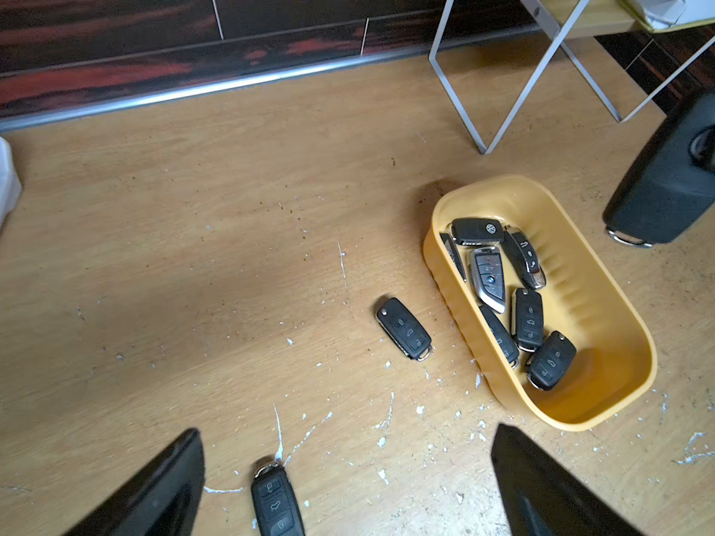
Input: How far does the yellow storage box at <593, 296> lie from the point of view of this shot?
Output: That's 0.346 m.
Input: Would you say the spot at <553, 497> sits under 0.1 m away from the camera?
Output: Yes.
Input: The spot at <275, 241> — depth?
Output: Looks like 0.359 m.
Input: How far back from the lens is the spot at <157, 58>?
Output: 0.382 m or so.
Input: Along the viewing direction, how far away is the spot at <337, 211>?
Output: Close to 0.389 m.
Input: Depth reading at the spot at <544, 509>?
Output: Around 0.073 m.
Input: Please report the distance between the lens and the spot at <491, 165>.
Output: It's roughly 0.463 m from the lens.
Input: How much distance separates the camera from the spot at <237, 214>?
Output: Roughly 0.366 m from the viewpoint.
